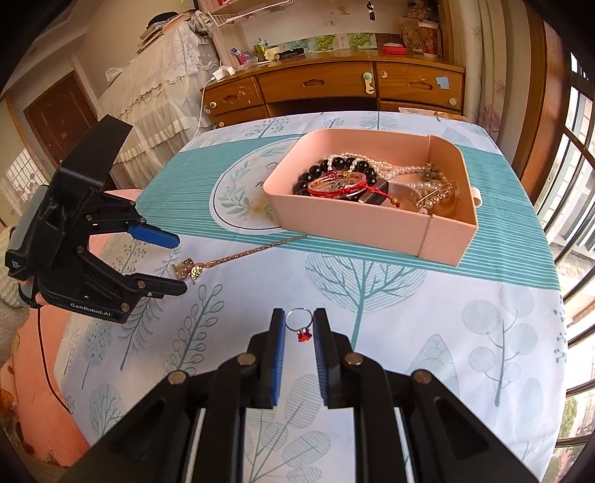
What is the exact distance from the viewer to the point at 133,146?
1173 mm

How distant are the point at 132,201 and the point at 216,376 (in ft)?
0.735

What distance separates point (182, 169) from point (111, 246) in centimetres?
20.4

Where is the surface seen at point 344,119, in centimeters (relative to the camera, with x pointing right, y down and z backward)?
(8.2, -24.5, -35.1)

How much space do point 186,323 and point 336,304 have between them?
13.6 centimetres

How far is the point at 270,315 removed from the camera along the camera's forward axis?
173 millimetres

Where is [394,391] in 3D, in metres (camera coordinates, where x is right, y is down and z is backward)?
(0.034, 0.048, -0.066)

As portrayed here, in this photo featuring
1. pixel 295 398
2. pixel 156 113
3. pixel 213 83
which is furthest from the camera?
pixel 156 113

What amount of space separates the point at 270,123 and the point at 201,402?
476 mm

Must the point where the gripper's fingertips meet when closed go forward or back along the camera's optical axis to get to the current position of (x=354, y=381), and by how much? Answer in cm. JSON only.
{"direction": "back", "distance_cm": 5.8}

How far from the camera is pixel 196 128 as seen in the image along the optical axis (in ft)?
3.405

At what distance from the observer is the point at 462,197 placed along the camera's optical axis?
151 millimetres

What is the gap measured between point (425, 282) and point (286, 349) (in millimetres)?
118

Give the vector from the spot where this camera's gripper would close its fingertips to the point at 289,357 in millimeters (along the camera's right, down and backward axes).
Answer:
(-7, 36, -21)

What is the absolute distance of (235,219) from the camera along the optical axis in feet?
0.823

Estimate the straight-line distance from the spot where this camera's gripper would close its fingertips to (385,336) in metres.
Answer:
0.064

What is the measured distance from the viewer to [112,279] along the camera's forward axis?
0.131m

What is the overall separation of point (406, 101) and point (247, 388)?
95.0 cm

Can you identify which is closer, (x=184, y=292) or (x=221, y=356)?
(x=221, y=356)

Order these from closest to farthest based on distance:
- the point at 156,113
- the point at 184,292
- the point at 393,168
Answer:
the point at 184,292, the point at 393,168, the point at 156,113

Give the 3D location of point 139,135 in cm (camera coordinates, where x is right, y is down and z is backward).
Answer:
(-106.8, -81.6, -109.0)

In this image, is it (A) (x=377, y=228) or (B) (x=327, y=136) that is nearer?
(A) (x=377, y=228)

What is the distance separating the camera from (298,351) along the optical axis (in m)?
0.152

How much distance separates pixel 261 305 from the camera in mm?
180

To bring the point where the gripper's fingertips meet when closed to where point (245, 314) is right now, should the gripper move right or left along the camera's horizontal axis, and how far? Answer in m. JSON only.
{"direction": "left", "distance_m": 0.045}

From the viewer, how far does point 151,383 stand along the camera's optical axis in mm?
155

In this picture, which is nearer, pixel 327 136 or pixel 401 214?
pixel 401 214
